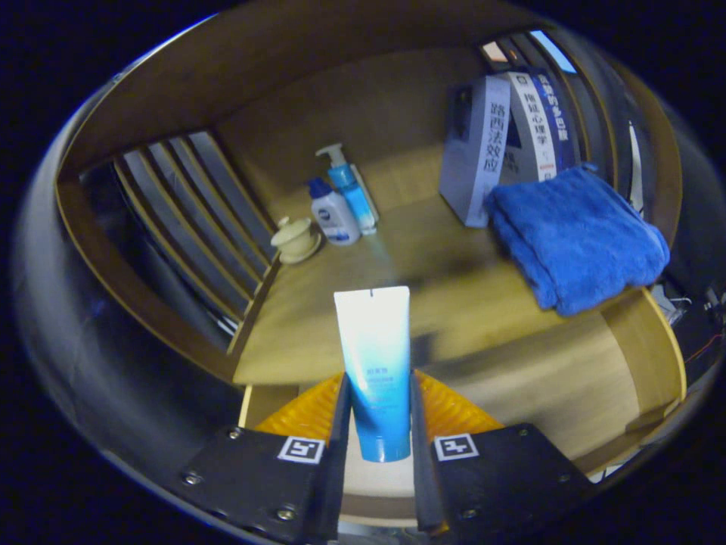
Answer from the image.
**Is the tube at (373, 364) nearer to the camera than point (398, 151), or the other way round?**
The tube at (373, 364) is closest.

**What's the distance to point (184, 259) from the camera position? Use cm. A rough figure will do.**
I'd say 26 cm.

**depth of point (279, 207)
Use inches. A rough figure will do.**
Roughly 19 in from the viewpoint.

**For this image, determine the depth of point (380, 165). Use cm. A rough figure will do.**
The camera is 41 cm from point (380, 165).

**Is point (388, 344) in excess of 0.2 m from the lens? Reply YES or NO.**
NO

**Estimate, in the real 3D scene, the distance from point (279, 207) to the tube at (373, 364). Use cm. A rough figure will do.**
Straight line: 45 cm.

